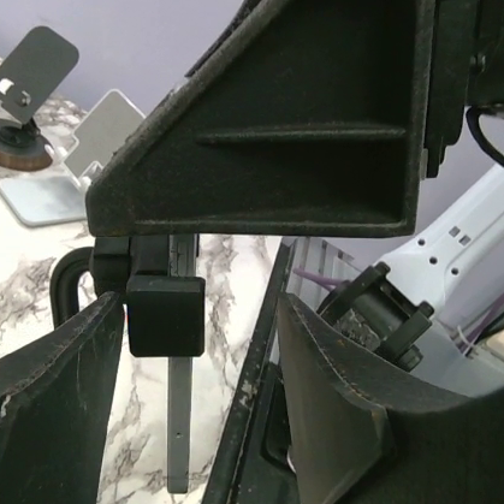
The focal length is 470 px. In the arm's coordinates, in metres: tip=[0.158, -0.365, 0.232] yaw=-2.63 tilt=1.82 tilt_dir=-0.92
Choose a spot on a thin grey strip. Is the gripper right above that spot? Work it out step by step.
Thin grey strip: pixel (179, 426)
Where the gripper would land: (200, 303)
Error right in the picture: about 0.014 m, after correcting for the viewing angle (in raw pixels, the point is left of the landing spot)
Error up in the picture: about -0.011 m
Picture right, in the arm's axes = (cos(yaw), sin(yaw)) = (cos(-2.63), sin(-2.63)) = (-0.872, -0.490)
Picture up, in the arm's axes = (-sin(yaw), cos(yaw)) = (0.490, -0.872)
Move = error right * picture right + error up * picture up = 0.014 * (-0.872, -0.490) + (-0.011) * (0.490, -0.872) = (-0.018, 0.003) m
Goal = tip + move = (0.158, -0.365) + (-0.018, 0.003) = (0.140, -0.362) m
Length of the move = sqrt((-0.018)^2 + 0.003^2) = 0.018 m
Lined up (within 0.02 m)? 0.018 < 0.02, so yes
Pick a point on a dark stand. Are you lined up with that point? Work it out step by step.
Dark stand: pixel (27, 83)
Where the gripper would land: (200, 303)
Error right in the picture: about -0.159 m
Error up in the picture: about 0.385 m
Picture right, in the arm's axes = (cos(yaw), sin(yaw)) = (cos(-2.63), sin(-2.63)) = (-0.872, -0.490)
Picture up, in the arm's axes = (-sin(yaw), cos(yaw)) = (0.490, -0.872)
Move = error right * picture right + error up * picture up = -0.159 * (-0.872, -0.490) + 0.385 * (0.490, -0.872) = (0.327, -0.258) m
Goal = tip + move = (0.158, -0.365) + (0.327, -0.258) = (0.485, -0.623) m
Length of the move = sqrt(0.327^2 + (-0.258)^2) = 0.417 m
Lined up (within 0.02 m)? 0.417 >= 0.02, so no
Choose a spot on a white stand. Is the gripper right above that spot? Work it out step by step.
White stand: pixel (92, 148)
Where the gripper would land: (200, 303)
Error right in the picture: about -0.072 m
Error up in the picture: about 0.337 m
Picture right, in the arm's axes = (cos(yaw), sin(yaw)) = (cos(-2.63), sin(-2.63)) = (-0.872, -0.490)
Picture up, in the arm's axes = (-sin(yaw), cos(yaw)) = (0.490, -0.872)
Move = error right * picture right + error up * picture up = -0.072 * (-0.872, -0.490) + 0.337 * (0.490, -0.872) = (0.228, -0.259) m
Goal = tip + move = (0.158, -0.365) + (0.228, -0.259) = (0.386, -0.624) m
Length of the move = sqrt(0.228^2 + (-0.259)^2) = 0.345 m
Lined up (within 0.02 m)? 0.345 >= 0.02, so no
